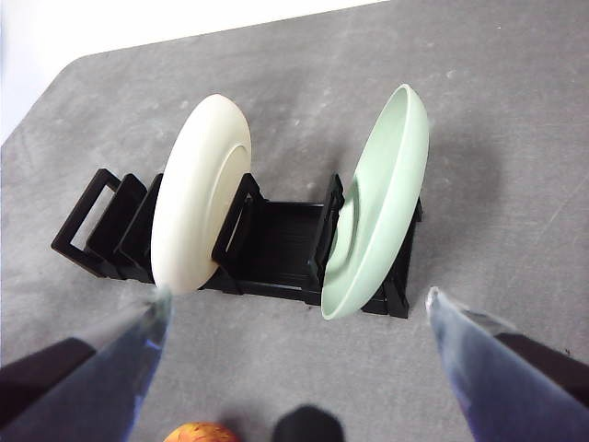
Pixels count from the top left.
* **farther target (the surface at (275, 169), the rack seen at (275, 248)):** the surface at (275, 169)
* **closer to camera (the surface at (5, 314) vs the surface at (570, 425)):** the surface at (570, 425)
* **the surface at (491, 180) farther than the surface at (171, 247) by:** 4.2 inches
